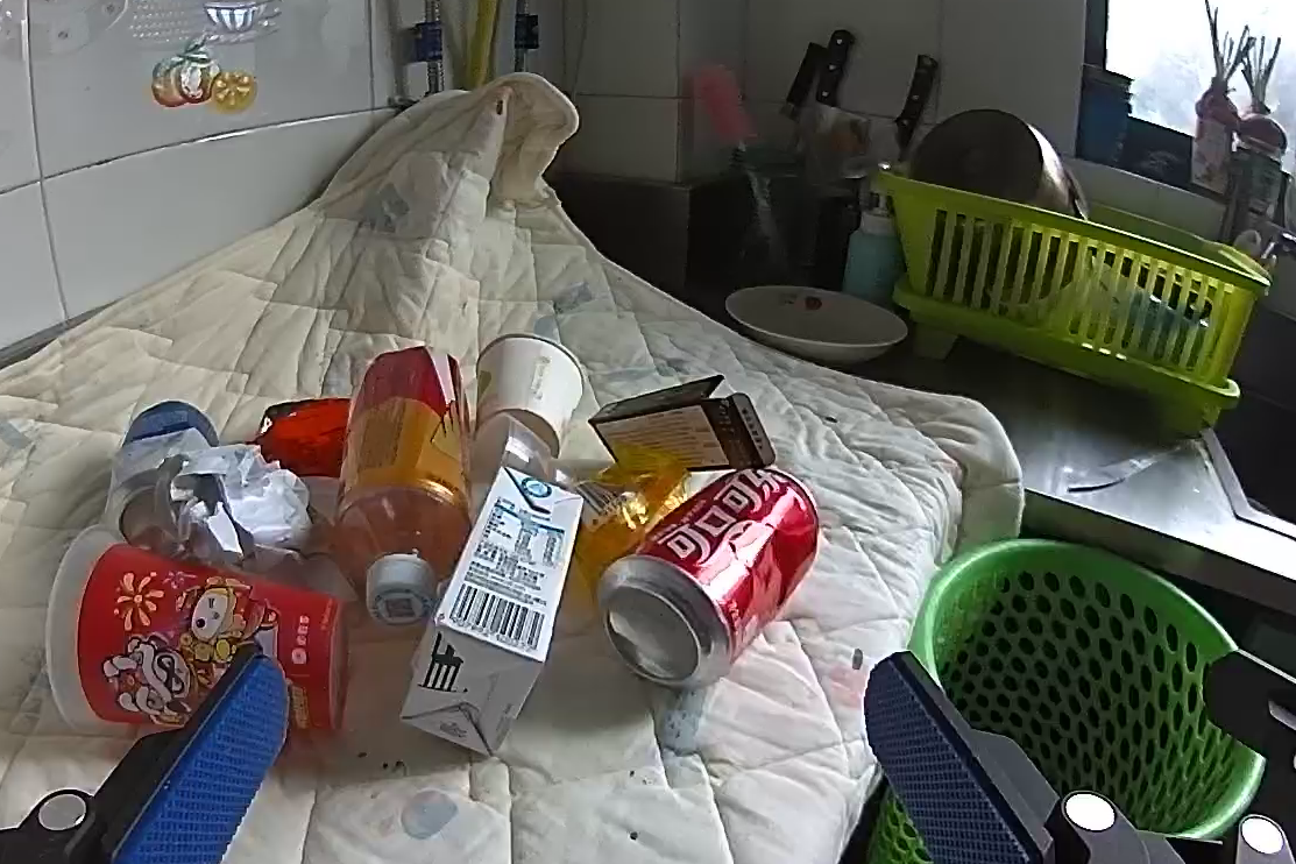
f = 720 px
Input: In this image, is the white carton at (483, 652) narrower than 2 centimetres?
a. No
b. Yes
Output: a
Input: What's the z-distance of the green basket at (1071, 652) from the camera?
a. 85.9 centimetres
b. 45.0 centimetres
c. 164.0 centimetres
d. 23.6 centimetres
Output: b
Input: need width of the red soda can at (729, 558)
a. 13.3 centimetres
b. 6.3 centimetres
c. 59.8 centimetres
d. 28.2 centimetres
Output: b
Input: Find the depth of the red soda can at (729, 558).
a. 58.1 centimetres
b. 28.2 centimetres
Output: b
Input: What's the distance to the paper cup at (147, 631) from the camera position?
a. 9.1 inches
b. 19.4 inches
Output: a
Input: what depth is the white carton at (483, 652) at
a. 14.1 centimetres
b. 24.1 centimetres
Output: b
